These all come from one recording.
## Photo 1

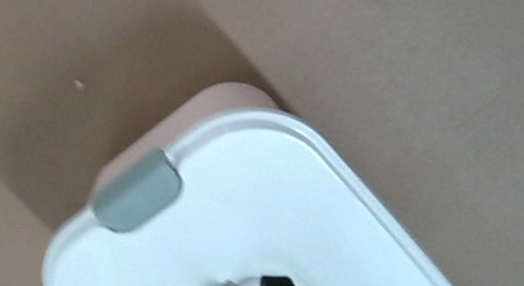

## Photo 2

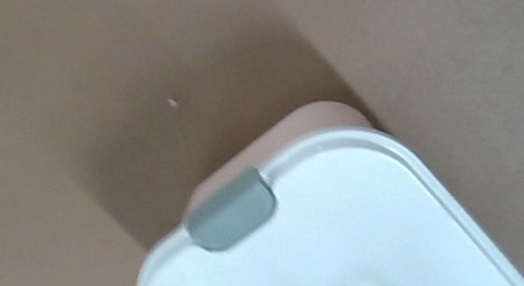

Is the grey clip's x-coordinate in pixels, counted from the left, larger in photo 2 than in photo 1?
Yes.
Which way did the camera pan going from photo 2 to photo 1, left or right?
Right.
